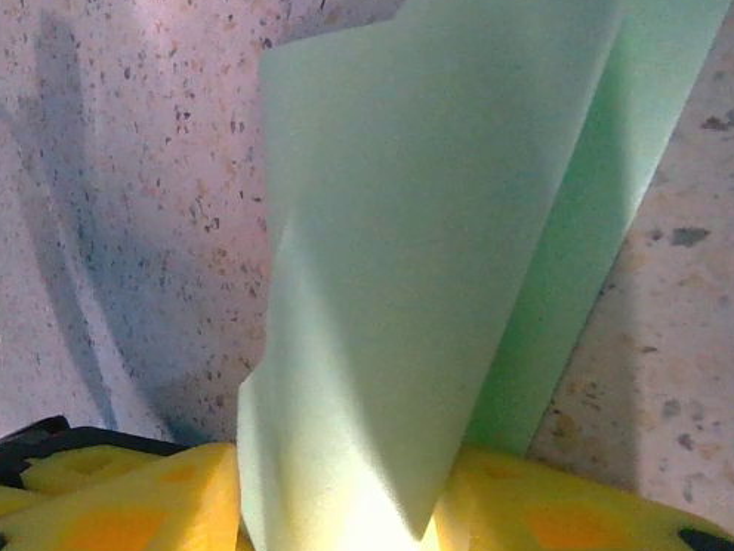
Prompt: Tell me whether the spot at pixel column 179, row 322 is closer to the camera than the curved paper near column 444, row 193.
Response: Nope

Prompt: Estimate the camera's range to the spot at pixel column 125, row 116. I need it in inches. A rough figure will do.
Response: 6 inches

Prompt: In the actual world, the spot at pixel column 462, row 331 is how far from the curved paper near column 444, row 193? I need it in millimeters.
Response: 21 millimeters

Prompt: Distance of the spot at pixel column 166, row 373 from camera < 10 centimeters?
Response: Nope

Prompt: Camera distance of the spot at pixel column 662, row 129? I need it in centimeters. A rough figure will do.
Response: 7 centimeters

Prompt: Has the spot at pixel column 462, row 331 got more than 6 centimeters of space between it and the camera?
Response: Yep

